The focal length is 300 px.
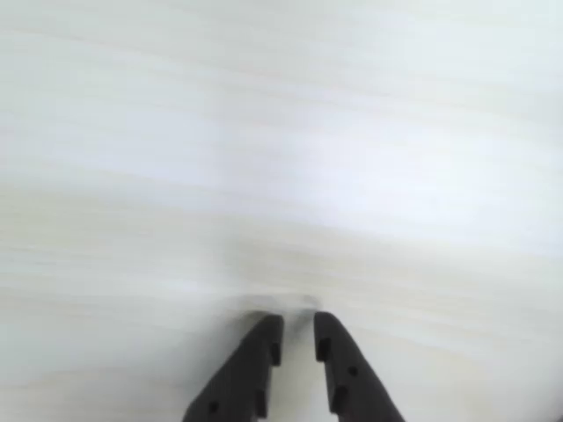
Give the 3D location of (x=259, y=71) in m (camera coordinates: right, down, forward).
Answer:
(0.001, -0.063, 0.120)

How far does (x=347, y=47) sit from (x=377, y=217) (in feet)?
0.224

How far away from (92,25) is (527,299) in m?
0.207

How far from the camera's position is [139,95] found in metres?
0.120

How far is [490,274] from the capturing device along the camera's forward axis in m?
0.125

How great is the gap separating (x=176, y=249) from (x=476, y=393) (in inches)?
5.35

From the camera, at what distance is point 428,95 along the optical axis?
0.401 ft

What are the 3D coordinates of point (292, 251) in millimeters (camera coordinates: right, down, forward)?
(14, 8, 122)

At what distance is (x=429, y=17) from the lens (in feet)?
0.401

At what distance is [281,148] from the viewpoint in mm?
121

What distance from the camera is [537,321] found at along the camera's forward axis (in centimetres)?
12.6

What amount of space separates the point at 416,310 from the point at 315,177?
68 mm

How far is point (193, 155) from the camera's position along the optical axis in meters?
0.120

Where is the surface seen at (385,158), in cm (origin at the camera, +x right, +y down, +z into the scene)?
(5.2, -2.9, 12.2)

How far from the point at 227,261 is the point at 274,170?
41 mm

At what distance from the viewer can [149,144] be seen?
119 millimetres

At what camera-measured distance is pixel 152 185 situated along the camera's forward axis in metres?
0.120
